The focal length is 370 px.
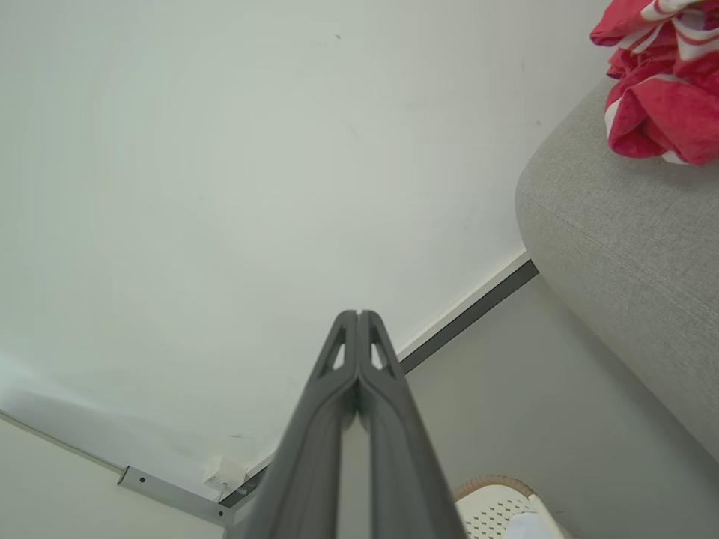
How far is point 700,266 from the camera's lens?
0.210 m

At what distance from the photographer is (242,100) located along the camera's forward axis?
2.025 ft

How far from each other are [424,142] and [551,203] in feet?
1.105

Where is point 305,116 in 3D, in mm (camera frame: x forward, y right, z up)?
(631, -90, 254)

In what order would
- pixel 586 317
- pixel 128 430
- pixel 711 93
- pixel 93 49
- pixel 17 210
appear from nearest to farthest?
pixel 711 93
pixel 586 317
pixel 93 49
pixel 17 210
pixel 128 430

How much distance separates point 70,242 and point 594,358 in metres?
0.973

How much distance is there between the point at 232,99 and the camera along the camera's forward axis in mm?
616

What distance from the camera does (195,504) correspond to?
88.0 centimetres

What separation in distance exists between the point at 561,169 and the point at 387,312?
1.651 ft

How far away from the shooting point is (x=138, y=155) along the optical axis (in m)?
0.649

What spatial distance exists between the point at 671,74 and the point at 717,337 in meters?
0.160

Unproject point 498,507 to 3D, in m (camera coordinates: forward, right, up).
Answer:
(0.435, 0.176, -0.301)

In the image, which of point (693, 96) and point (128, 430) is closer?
point (693, 96)

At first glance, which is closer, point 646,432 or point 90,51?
point 646,432

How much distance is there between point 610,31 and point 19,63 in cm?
79.6

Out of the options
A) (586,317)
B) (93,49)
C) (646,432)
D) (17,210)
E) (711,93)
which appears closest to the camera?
(711,93)

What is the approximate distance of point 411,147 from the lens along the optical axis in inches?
25.88

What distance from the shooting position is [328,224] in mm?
715

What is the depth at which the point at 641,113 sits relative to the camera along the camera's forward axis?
0.232m

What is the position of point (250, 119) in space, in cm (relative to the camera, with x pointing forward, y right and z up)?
(63.0, -18.2, 24.9)

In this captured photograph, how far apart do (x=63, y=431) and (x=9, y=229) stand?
1.952ft

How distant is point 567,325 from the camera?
2.118 feet

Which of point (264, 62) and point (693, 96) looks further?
point (264, 62)
